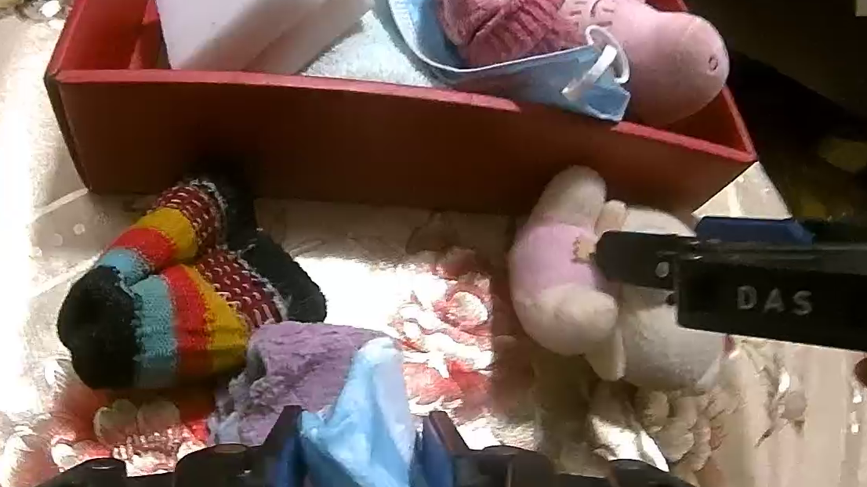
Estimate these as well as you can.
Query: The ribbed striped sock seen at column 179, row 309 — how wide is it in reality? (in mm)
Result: About 56 mm.
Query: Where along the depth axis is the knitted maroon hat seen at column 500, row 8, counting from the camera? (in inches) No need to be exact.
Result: About 7 in.
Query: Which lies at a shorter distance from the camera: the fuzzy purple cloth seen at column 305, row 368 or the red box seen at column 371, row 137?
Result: The fuzzy purple cloth.
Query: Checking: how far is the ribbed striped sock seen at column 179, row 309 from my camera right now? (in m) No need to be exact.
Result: About 0.17 m.
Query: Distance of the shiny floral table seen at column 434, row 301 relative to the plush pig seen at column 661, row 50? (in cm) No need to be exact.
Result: About 14 cm.
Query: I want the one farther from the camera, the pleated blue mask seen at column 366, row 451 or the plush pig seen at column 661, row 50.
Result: The plush pig.
